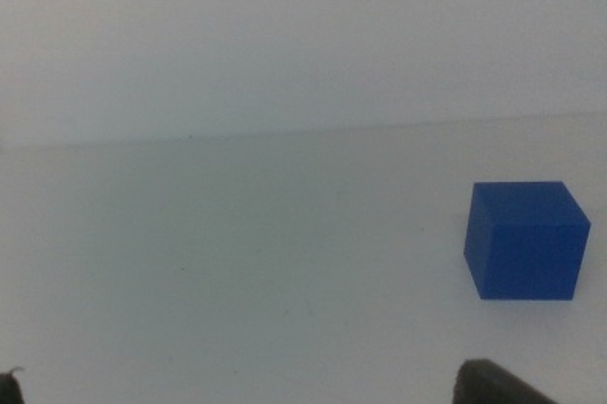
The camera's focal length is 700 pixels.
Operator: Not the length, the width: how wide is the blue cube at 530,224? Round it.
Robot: I'd estimate 7 centimeters.
